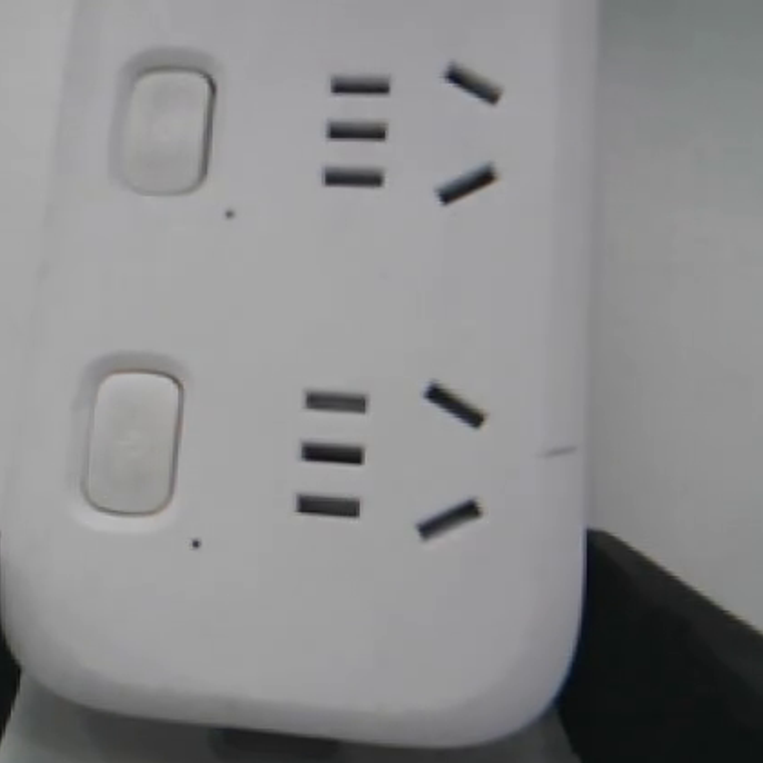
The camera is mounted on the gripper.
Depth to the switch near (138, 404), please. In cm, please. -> 11.0
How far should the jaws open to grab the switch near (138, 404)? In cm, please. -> 1.1
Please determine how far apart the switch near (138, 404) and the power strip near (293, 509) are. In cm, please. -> 2.3
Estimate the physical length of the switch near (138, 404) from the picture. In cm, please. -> 1.7
